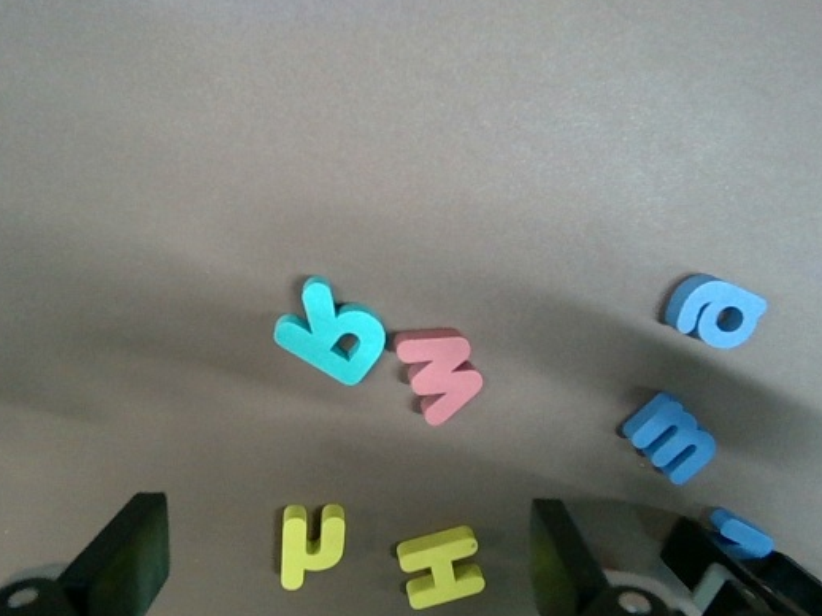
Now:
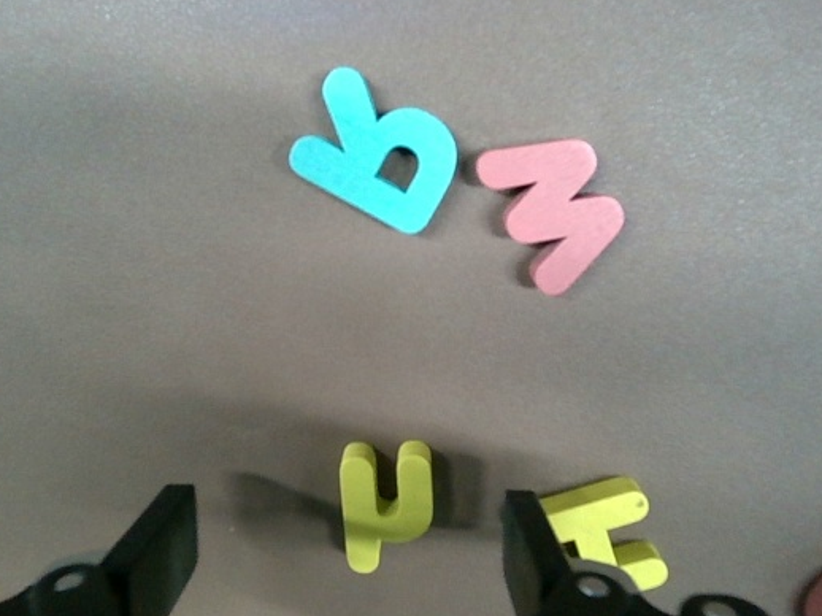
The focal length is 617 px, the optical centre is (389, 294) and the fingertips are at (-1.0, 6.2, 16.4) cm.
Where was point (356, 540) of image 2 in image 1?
[288, 568]
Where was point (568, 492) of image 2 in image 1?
[429, 536]
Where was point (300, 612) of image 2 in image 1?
[240, 615]
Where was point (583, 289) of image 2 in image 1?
[453, 422]
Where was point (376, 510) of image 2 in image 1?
[305, 548]
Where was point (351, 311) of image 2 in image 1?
[303, 427]
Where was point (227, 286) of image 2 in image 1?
[218, 408]
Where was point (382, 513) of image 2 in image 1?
[308, 551]
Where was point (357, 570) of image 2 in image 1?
[286, 588]
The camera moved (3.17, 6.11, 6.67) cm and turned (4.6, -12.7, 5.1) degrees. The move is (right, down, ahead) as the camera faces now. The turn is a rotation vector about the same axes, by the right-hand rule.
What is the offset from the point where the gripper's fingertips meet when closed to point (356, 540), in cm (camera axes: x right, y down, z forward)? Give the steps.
Same point in image 1: (288, 568)
Lens distortion: small
With the camera's turn undone = (288, 568) rotated by (-4.6, 12.7, -5.1) degrees = (452, 630)
Shift in x = 452 - 356 = 96 px
Pixels from centre = 452 - 389 = 63 px
Depth = (focal length × move right - pixels from centre × move ahead) / shift = (617 × 3.17 - 63 × 6.67) / 96 = (1955.89 - 420.21) / 96 = 1535.68 / 96 = 16.0 cm
Right of the camera = (x - centre x) × depth / focal length = (356 - 389) × 16.0 / 617 = -0.9 cm
Down from the camera = (y - centre y) × depth / focal length = (540 - 294) × 16.0 / 617 = 6.4 cm
Offset = (right, down, depth) - fingertips = (-0.9, 6.4, 16.0) - (-1.0, 6.2, 16.4) = (0.1, 0.2, -0.4) cm
If I closed now, would that point be between the fingertips? yes
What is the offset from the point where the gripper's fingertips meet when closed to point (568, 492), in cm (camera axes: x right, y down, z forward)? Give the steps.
Same point in image 1: (429, 536)
Lens distortion: small
With the camera's turn undone = (429, 536) rotated by (-4.6, 12.7, -5.1) degrees = (601, 597)
Shift in y = 597 - 492 = 105 px
Pixels from centre = 597 - 294 = 303 px
Depth = (focal length × move down - pixels from centre × move ahead) / shift = (617 × 6.11 - 303 × 6.67) / 105 = (3769.87 - 2021.01) / 105 = 1748.86 / 105 = 16.7 cm
Right of the camera = (x - centre x) × depth / focal length = (568 - 389) × 16.7 / 617 = 4.8 cm
Down from the camera = (y - centre y) × depth / focal length = (492 - 294) × 16.7 / 617 = 5.4 cm
Offset = (right, down, depth) - fingertips = (4.8, 5.4, 16.7) - (-1.0, 6.2, 16.4) = (5.8, -0.8, 0.3) cm
If I closed now, would that point be between the fingertips? no
